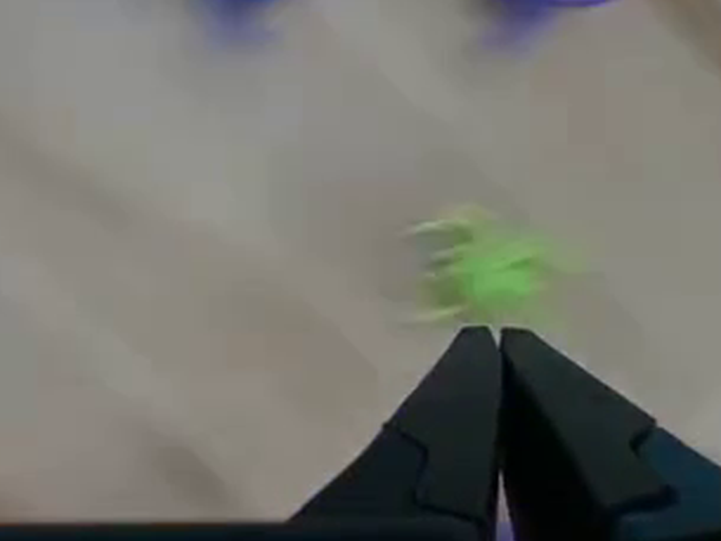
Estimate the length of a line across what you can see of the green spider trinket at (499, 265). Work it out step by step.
Actual size ≈ 2.7 cm
Opposite edges: (424, 270), (556, 262)
Apparent size = √((556 − 424)² + (270 − 262)²) = 132 px
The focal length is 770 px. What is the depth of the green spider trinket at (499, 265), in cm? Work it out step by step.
Distance = focal length × actual size ÷ apparent size = 770 × 2.7 ÷ 132 = 15.8 cm
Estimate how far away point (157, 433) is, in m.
0.17
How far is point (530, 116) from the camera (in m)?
0.15
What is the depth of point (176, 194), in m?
0.16
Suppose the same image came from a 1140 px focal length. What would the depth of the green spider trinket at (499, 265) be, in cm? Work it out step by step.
Distance = focal length × actual size ÷ apparent size = 1140 × 2.7 ÷ 132 = 23.3 cm
